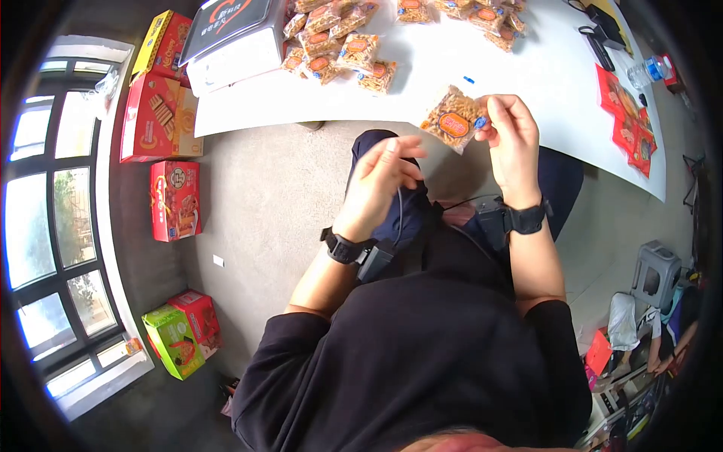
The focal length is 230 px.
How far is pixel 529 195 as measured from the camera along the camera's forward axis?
21.9cm

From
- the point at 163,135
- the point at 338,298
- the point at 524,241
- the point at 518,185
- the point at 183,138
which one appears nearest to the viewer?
the point at 518,185

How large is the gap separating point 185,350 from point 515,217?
5.348 feet

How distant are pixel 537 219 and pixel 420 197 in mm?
315

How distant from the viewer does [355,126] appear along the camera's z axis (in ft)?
2.89

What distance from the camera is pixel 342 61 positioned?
348 mm

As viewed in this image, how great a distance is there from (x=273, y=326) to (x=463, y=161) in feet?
2.67

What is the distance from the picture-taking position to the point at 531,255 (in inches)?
9.73

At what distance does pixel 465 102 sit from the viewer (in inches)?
8.30

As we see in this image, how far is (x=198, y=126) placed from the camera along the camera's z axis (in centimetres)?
52.9

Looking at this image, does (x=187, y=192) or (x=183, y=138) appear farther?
(x=187, y=192)

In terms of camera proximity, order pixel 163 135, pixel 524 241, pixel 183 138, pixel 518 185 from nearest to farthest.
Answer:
pixel 518 185
pixel 524 241
pixel 163 135
pixel 183 138

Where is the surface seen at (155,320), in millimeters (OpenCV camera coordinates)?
(-1176, 576, 841)

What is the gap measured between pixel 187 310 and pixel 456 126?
61.82 inches

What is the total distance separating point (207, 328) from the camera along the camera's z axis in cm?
118.9

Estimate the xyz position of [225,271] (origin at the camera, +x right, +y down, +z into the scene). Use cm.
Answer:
(-77.7, 29.5, 115.4)

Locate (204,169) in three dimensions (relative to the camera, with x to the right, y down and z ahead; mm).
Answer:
(-895, -292, 1096)

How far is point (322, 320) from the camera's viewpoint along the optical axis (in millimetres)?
287

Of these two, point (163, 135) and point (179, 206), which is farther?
point (179, 206)

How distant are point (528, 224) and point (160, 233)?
1.46 meters

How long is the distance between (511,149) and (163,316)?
162.3 cm

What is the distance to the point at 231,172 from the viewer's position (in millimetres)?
1048
